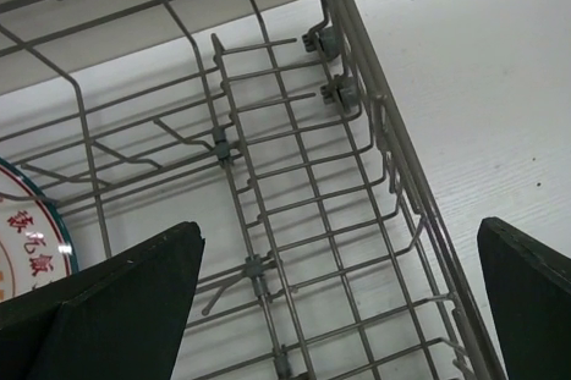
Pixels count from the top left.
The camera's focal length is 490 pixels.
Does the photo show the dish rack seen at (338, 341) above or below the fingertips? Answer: below
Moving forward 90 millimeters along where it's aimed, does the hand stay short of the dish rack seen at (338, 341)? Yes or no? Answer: no
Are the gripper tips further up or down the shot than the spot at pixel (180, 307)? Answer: up
